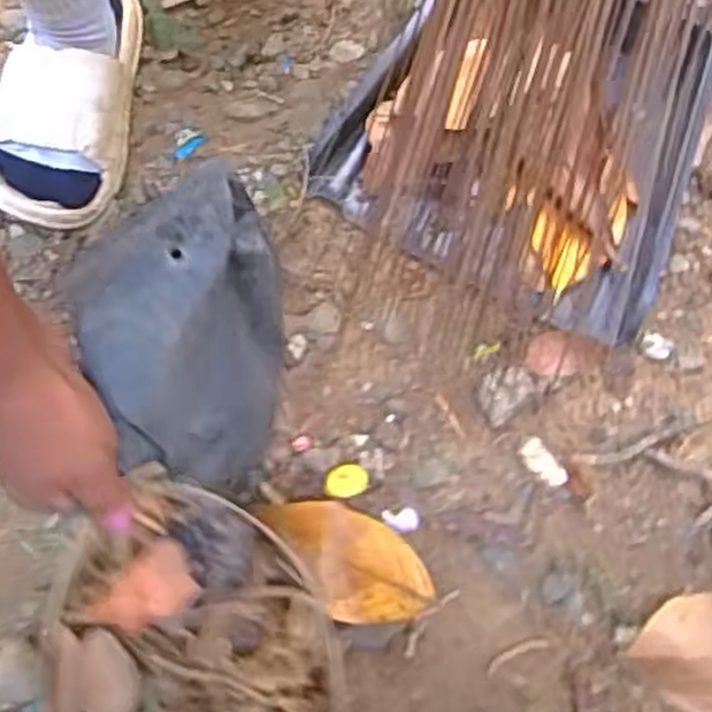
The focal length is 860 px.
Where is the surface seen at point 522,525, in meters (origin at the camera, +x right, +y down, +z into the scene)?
(0.111, 0.107, 0.605)

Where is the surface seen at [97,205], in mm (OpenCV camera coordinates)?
(-195, -116, 631)

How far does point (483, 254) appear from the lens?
25.95 inches

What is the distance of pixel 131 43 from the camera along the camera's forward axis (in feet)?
2.225

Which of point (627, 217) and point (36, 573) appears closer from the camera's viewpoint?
point (36, 573)

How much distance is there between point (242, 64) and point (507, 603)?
46.0 centimetres

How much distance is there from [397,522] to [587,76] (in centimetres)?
39.7

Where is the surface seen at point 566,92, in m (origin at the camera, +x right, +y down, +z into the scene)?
(0.174, -0.220, 0.689)

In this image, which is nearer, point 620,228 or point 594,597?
point 594,597

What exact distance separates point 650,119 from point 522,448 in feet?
0.936

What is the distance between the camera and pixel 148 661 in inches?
17.48

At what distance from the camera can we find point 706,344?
0.639m

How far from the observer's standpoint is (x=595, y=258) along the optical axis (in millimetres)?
654

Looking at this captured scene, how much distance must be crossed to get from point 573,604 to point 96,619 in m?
0.311

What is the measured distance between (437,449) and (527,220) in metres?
0.191

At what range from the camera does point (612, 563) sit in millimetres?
605

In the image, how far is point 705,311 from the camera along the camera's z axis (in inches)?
25.53

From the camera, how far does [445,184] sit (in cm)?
67.6

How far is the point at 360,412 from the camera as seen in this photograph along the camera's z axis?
0.616 metres

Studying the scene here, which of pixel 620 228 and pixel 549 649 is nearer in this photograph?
pixel 549 649

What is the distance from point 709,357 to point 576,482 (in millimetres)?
140
